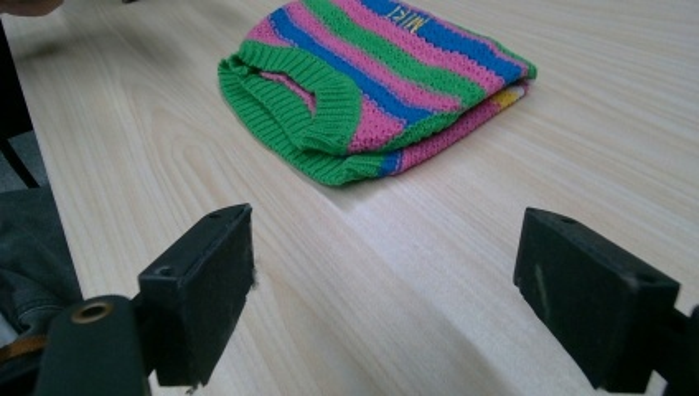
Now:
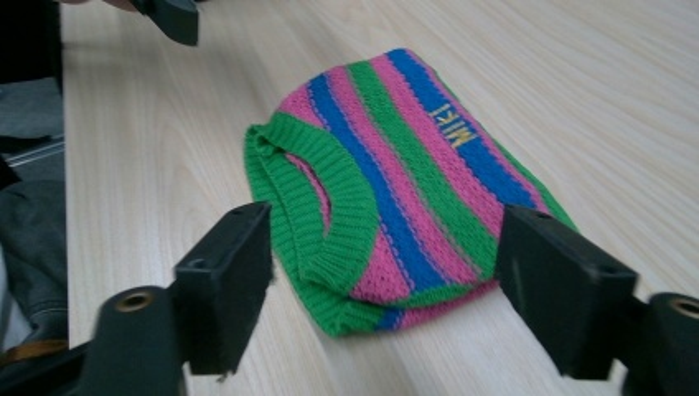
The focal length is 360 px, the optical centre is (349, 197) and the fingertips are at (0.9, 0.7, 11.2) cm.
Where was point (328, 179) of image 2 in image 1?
[306, 80]
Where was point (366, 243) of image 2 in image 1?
[354, 109]
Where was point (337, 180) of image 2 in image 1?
[313, 79]
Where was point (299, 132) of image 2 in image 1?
[269, 53]
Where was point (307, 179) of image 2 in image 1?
[286, 86]
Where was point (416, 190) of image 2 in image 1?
[388, 69]
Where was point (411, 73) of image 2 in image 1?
out of view
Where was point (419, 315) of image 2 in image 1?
[417, 154]
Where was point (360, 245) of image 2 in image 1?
[349, 111]
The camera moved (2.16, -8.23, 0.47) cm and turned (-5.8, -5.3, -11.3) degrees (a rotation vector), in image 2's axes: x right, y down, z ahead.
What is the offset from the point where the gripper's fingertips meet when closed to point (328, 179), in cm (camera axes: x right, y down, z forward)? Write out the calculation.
Same point in image 1: (306, 80)
Lens distortion: small
With the camera's turn undone = (306, 80) rotated by (5.8, 5.3, 11.3) degrees = (366, 36)
Parallax in y = 36 - 179 = -143 px
Pixels from centre = 36 - 197 = -161 px
Depth = (focal length * move down - pixels from centre * move ahead) / parallax = (360 * (-8.23) - (-161) * 0.47) / (-143) = (-2962.8 - (-75.67)) / (-143) = -2887.13 / (-143) = 20.2 cm
Right of the camera = (x - centre x) * depth / focal length = (328 - 349) * 20.2 / 360 = -1.2 cm
Down from the camera = (y - centre y) * depth / focal length = (179 - 197) * 20.2 / 360 = -1.0 cm
Offset = (right, down, depth) - fingertips = (-1.2, -1.0, 20.2) - (0.9, 0.7, 11.2) = (-2.1, -1.7, 9.0) cm
Between the fingers? no
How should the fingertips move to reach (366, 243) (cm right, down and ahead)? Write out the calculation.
Same point in image 1: (354, 109)
Lens distortion: small
With the camera's turn undone = (354, 109) rotated by (5.8, 5.3, 11.3) degrees = (409, 75)
Parallax in y = 75 - 243 = -168 px
Pixels from centre = 75 - 197 = -122 px
Depth = (focal length * move down - pixels from centre * move ahead) / parallax = (360 * (-8.23) - (-122) * 0.47) / (-168) = (-2962.8 - (-57.34)) / (-168) = -2905.46 / (-168) = 17.3 cm
Right of the camera = (x - centre x) * depth / focal length = (366 - 349) * 17.3 / 360 = 0.8 cm
Down from the camera = (y - centre y) * depth / focal length = (243 - 197) * 17.3 / 360 = 2.2 cm
Offset = (right, down, depth) - fingertips = (0.8, 2.2, 17.3) - (0.9, 0.7, 11.2) = (-0.1, 1.5, 6.1) cm
Between the fingers? no
